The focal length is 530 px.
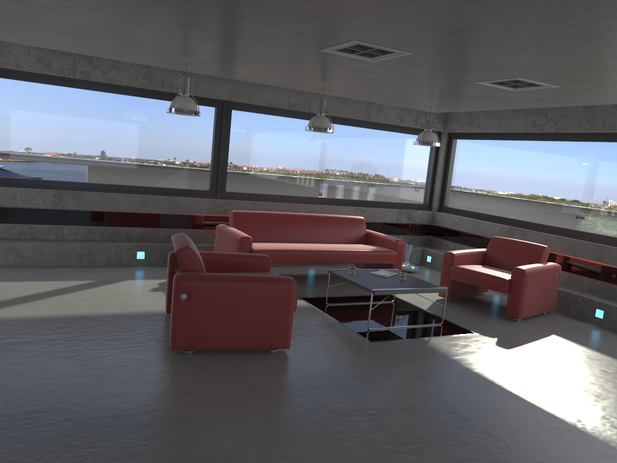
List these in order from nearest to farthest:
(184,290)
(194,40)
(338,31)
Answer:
(338,31), (184,290), (194,40)

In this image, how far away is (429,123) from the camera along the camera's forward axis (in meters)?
7.77

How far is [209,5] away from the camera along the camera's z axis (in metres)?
3.51

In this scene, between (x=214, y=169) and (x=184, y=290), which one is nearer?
(x=184, y=290)

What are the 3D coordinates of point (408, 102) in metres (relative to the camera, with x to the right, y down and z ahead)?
(1.41, -1.82, 7.54)

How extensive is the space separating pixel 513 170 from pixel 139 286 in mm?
6078

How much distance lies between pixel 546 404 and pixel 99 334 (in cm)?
377

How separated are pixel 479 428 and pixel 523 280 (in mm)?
3175

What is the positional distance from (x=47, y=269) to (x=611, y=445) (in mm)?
6325

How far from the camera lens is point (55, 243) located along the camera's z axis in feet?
22.9

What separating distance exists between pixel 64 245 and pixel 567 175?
7.12 meters

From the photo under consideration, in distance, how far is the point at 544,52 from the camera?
152 inches

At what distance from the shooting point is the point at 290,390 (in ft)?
13.0

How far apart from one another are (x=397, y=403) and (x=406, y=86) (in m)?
3.69

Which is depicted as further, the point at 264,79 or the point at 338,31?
the point at 264,79

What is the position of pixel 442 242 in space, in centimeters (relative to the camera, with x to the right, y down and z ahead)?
(248, 20, 989)

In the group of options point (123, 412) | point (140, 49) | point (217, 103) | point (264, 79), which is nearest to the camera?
point (123, 412)

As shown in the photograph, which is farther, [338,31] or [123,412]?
[338,31]

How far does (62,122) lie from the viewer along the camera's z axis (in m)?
7.19

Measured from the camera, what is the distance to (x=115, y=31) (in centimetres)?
467

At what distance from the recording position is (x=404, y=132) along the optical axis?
9.66 meters

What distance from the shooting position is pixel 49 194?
7.13 meters

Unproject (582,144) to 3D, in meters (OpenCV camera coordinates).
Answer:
(3.91, -1.23, 7.63)
